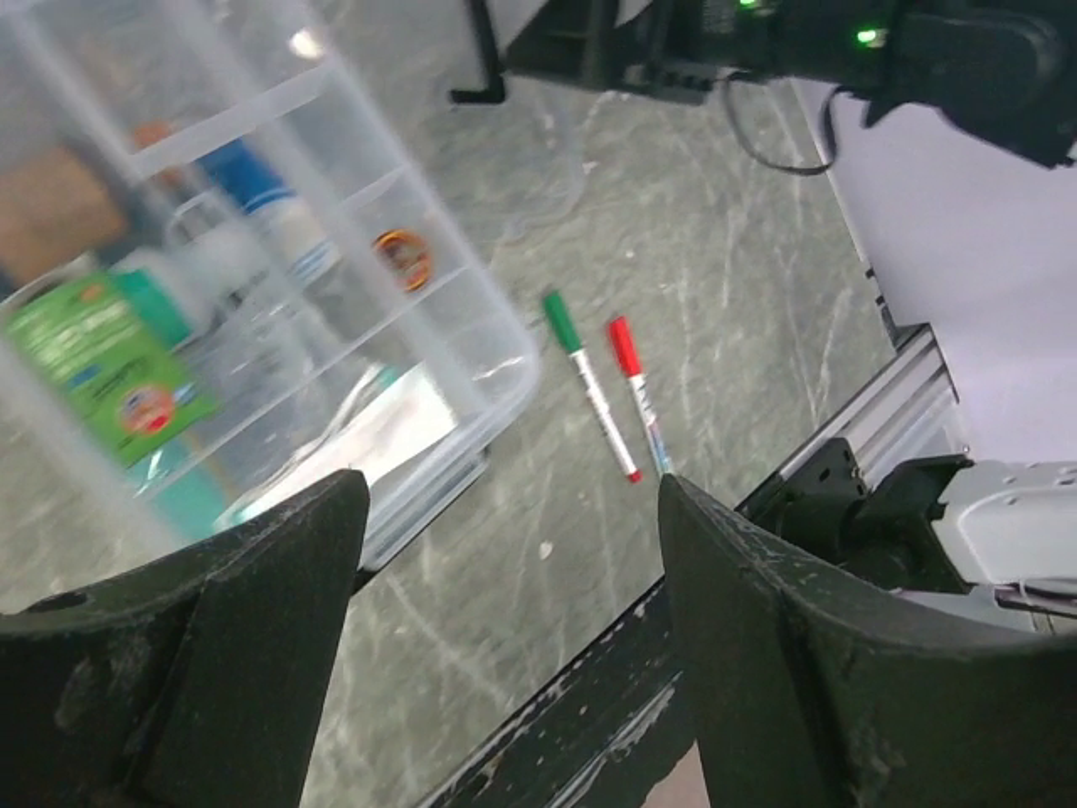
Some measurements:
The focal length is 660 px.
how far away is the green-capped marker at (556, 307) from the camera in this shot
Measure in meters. 0.434m
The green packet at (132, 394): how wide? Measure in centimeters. 3.2cm
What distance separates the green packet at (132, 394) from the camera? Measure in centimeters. 20.7cm
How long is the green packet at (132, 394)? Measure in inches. 2.2in
